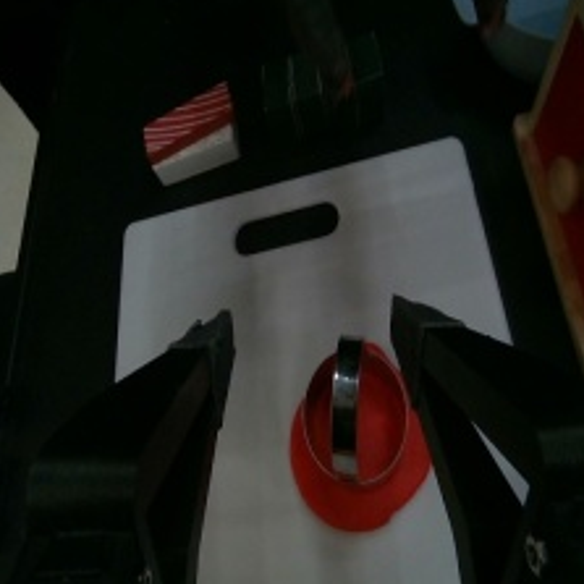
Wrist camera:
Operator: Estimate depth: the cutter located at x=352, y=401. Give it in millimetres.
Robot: 203
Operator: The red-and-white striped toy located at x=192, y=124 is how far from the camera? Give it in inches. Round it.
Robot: 13
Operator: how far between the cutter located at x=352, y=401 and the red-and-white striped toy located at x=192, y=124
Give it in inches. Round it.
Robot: 9
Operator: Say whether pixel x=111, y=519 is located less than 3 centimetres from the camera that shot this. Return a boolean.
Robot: False
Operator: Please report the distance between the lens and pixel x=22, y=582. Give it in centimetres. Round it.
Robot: 7
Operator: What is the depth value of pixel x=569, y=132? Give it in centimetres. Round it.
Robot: 24
